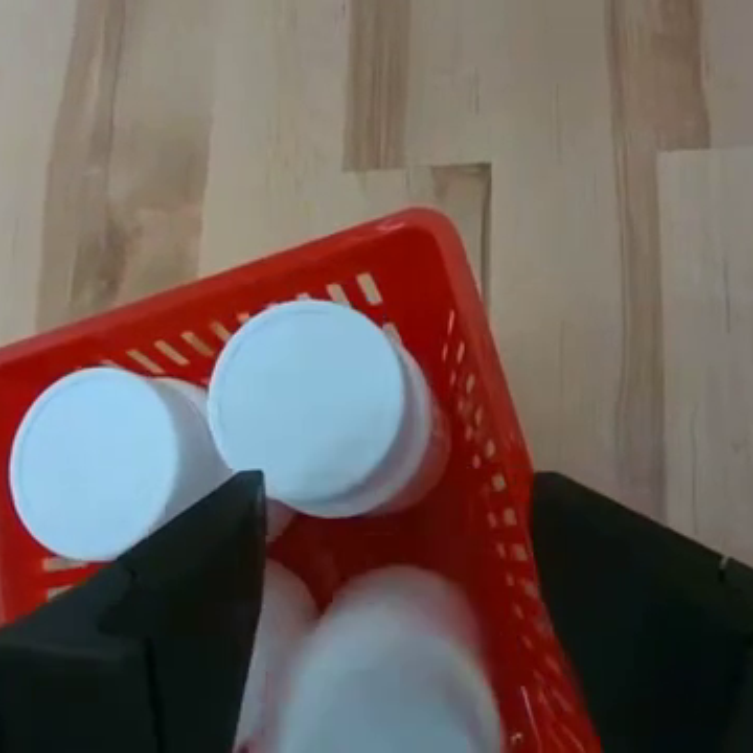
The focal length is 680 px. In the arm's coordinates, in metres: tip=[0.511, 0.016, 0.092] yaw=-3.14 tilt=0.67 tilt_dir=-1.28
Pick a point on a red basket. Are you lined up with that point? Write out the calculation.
Red basket: at (385, 268)
Spot straight below the gripper: (444, 535)
Error right in the image ≈ -0.005 m
Error up in the image ≈ 0.051 m
Image right, in the arm's axes = (cos(yaw), sin(yaw)) = (cos(-3.14), sin(-3.14)) = (-1.000, -0.002)
Image up, in the arm's axes = (-sin(yaw), cos(yaw)) = (0.002, -1.000)
Move = error right * image right + error up * image up = -0.005 * (-1.000, -0.002) + 0.051 * (0.002, -1.000) = (0.005, -0.051) m
Target = tip + move = (0.511, 0.016) + (0.005, -0.051) = (0.516, -0.035) m
Length of the move = sqrt(0.005^2 + (-0.051)^2) = 0.051 m
Lined up (within 0.02 m)? 0.051 >= 0.02, so no
